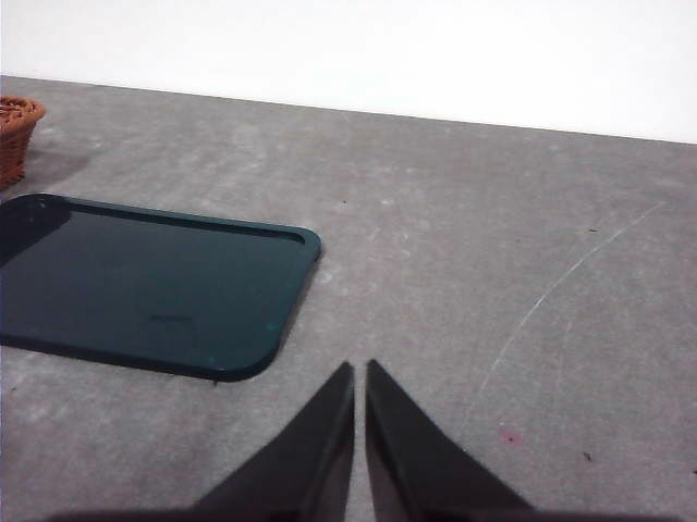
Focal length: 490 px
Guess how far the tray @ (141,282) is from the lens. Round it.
13 inches.

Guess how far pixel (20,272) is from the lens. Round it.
13 inches.

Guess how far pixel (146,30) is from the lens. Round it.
27 inches.

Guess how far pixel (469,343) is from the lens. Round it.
12 inches.

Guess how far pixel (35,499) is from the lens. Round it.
8 inches.

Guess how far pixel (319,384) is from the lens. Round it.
11 inches.

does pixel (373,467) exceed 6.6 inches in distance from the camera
No.

